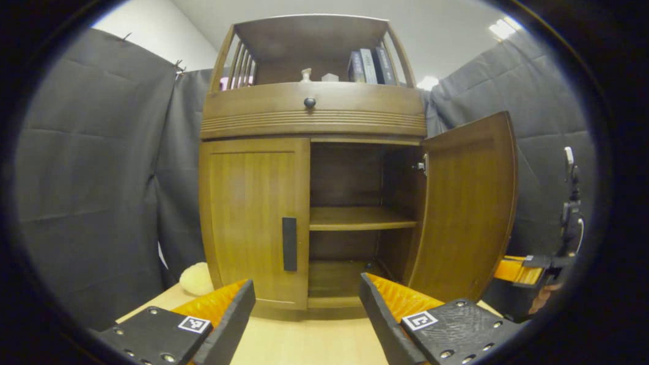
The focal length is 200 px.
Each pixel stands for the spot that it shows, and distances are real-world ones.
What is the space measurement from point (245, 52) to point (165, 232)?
123.2cm

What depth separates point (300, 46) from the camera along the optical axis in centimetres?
67.9

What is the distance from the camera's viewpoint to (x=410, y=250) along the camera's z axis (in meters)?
0.469

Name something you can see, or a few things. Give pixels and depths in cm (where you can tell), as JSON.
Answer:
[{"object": "shelf", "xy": [362, 218], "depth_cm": 53.8}, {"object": "cabinet", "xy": [313, 162]}, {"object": "round knob", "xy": [310, 102], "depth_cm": 40.9}]

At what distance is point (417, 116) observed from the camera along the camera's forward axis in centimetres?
41.2

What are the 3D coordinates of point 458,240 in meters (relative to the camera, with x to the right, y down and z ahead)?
(0.252, 0.119, 0.284)

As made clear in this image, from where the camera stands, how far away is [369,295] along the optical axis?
12.6 cm

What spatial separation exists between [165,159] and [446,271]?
144.6 centimetres

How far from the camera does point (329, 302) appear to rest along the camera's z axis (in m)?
0.481

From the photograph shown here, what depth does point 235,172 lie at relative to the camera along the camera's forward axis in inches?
16.89

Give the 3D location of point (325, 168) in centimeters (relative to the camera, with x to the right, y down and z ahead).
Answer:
(0.4, -6.3, 78.5)

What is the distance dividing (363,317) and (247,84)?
113.9 centimetres

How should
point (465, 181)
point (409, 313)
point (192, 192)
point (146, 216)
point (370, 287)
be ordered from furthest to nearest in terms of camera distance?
1. point (192, 192)
2. point (146, 216)
3. point (465, 181)
4. point (370, 287)
5. point (409, 313)

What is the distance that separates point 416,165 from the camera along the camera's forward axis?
456 mm

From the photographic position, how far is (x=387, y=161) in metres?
0.713

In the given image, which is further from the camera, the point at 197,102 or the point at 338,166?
the point at 197,102

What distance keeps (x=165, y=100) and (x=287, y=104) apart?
4.080 feet

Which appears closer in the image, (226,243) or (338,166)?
(226,243)
